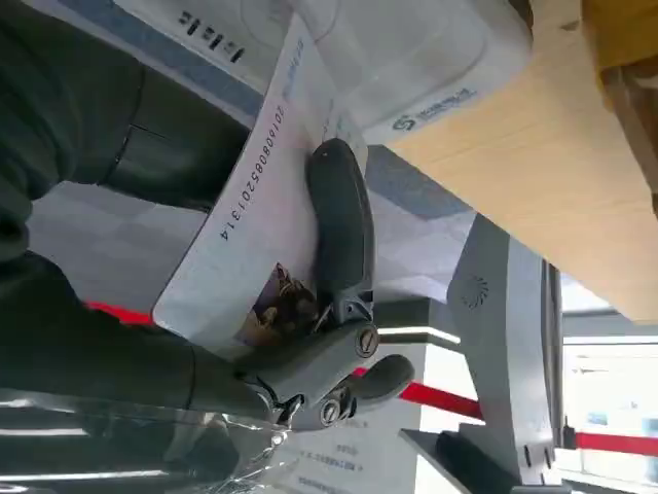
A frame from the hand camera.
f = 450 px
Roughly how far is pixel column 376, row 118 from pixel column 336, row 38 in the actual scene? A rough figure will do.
Around 40 mm.
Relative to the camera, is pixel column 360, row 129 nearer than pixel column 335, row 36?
no
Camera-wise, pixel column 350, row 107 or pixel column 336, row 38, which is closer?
The nearer one is pixel column 336, row 38.
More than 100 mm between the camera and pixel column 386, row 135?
yes
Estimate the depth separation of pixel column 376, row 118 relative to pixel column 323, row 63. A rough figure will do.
24 mm more distance.
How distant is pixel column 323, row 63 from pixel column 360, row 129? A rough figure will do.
Just about 36 mm.
